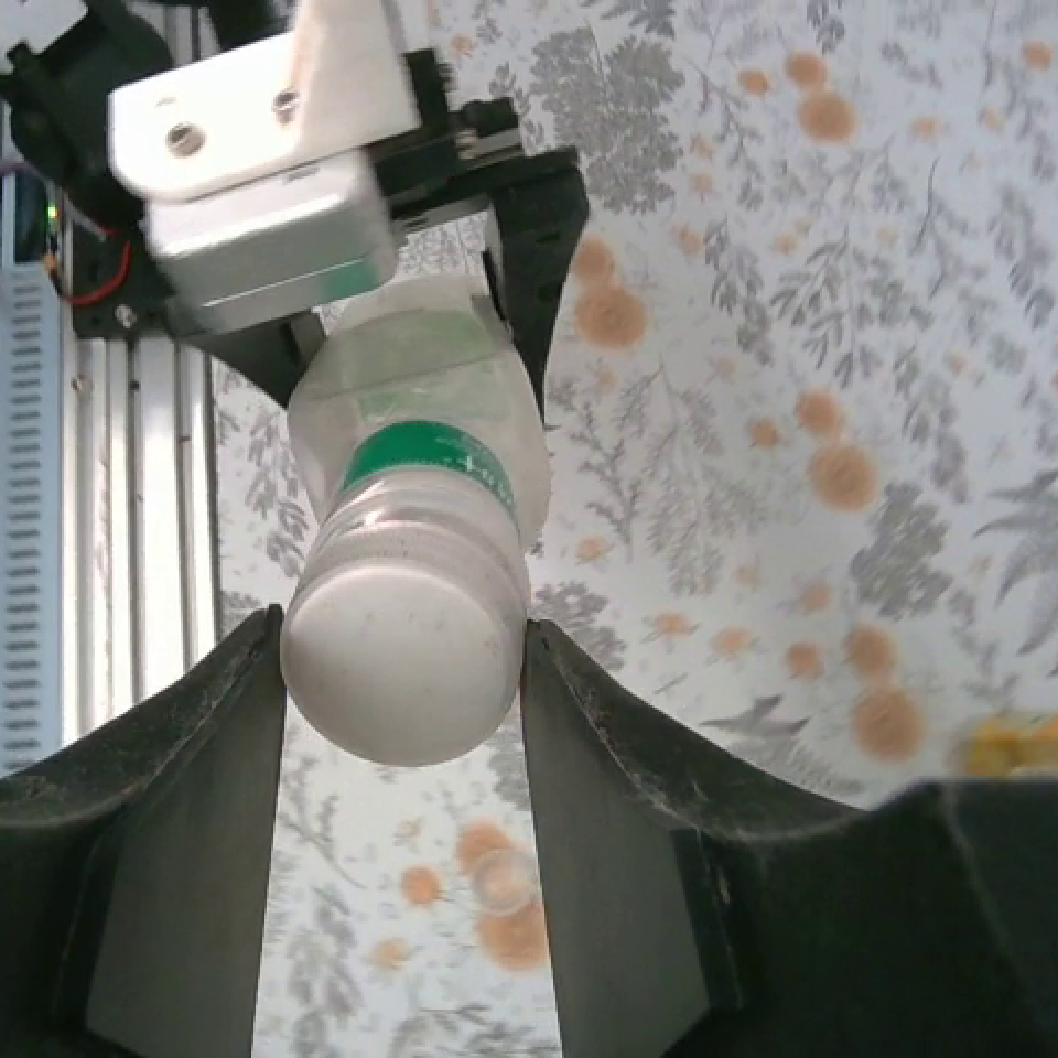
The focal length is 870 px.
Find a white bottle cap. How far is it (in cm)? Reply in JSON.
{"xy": [404, 627], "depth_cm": 13.5}
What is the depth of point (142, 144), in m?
0.156
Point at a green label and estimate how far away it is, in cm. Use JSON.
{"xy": [415, 441], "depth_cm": 17.8}
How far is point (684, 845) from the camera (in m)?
0.060
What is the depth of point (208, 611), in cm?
50.5
